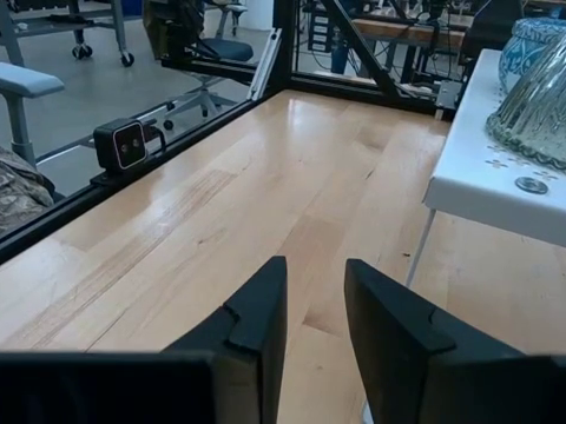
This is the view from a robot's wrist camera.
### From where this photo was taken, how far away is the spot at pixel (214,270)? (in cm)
30.7 centimetres

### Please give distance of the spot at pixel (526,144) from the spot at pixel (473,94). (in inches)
3.5 inches

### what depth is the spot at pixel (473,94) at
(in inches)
8.7 inches

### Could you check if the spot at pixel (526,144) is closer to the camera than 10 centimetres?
nope

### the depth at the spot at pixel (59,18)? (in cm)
354.4 centimetres

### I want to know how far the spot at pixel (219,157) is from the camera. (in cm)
48.3 centimetres

